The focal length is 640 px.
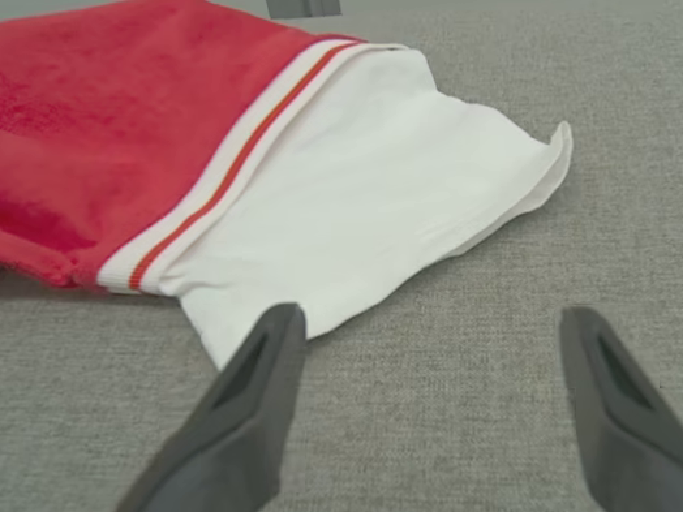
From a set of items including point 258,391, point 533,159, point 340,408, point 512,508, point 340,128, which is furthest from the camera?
point 340,128

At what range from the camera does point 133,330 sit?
19.3 cm

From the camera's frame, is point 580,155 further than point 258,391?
Yes

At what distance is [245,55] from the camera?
25.5cm

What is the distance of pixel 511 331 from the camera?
0.168 m

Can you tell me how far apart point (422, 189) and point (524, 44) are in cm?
12.6

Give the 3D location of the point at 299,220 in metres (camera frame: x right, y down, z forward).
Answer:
(-0.013, -0.011, 0.208)

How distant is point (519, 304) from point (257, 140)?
0.361 feet

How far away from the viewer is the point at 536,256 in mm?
187

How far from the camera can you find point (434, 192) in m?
0.209

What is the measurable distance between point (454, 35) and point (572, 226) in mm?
154

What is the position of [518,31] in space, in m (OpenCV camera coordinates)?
(0.085, -0.107, 0.304)

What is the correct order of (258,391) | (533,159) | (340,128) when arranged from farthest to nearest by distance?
(340,128)
(533,159)
(258,391)

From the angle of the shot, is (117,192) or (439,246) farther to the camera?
(117,192)

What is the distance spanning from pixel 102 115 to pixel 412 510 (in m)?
0.182

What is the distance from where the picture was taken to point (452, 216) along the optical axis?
0.198 meters

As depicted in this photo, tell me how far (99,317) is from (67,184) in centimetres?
4.9

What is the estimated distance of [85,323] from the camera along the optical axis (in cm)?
19.9

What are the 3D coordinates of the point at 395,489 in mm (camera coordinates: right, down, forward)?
(13, 53, 144)

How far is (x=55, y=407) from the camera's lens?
0.178m

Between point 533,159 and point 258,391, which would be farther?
point 533,159

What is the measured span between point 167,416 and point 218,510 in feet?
0.318

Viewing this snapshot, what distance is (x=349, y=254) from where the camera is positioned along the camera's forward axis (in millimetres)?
194
